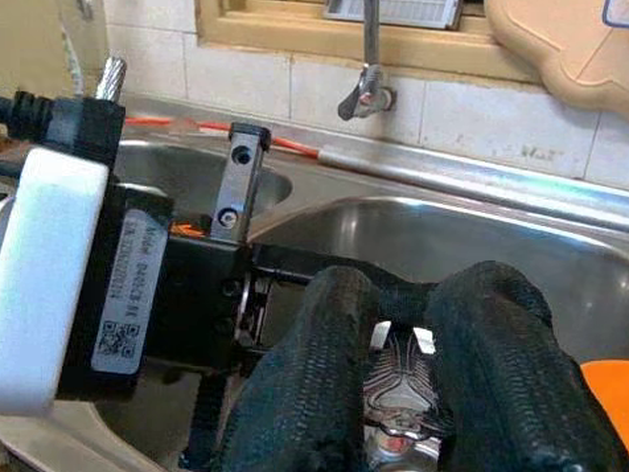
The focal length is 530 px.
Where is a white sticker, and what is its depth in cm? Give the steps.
Pixel: (118, 345)
Opposite edges: (112, 372), (147, 215)
Apparent size = sqrt((147 - 112)^2 + (372 - 215)^2) = 161 px
Real size ≈ 3.9 cm
Depth = focal length * real size / apparent size = 530 * 3.9 / 161 = 12.8 cm
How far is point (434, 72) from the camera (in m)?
0.599
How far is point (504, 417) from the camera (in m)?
0.063
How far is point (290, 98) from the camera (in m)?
0.698
